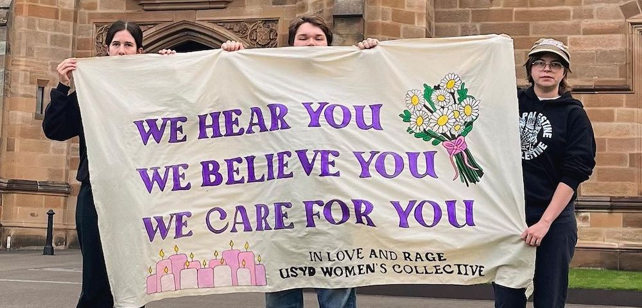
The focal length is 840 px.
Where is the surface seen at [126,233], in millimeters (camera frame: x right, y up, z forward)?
(-967, -395, 4176)

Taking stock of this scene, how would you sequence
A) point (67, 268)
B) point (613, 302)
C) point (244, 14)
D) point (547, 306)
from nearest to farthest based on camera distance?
1. point (547, 306)
2. point (613, 302)
3. point (67, 268)
4. point (244, 14)

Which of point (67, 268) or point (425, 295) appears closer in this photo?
point (425, 295)

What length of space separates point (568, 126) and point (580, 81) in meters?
8.99

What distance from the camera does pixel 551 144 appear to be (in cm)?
392

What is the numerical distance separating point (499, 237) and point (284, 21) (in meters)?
10.1

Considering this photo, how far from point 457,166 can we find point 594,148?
0.65m

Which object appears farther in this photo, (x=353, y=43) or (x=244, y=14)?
(x=244, y=14)

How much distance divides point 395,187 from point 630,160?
9.12 m

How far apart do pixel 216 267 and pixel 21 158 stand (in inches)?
431

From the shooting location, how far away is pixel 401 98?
4281mm

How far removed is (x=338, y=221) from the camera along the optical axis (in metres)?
4.14

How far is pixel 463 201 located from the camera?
4113 millimetres

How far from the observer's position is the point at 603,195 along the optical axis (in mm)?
12258

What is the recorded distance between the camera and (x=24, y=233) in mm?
13906

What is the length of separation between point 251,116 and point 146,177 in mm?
619

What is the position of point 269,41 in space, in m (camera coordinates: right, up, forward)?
(-0.85, 1.84, 13.72)

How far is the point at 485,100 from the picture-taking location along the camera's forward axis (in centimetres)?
419

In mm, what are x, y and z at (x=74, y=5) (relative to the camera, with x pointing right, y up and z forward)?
(-4307, 2593, 14625)

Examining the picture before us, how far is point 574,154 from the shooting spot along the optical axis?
387 centimetres

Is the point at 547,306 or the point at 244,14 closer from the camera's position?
the point at 547,306

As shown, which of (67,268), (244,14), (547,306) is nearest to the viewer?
(547,306)

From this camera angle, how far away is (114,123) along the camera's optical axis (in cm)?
437
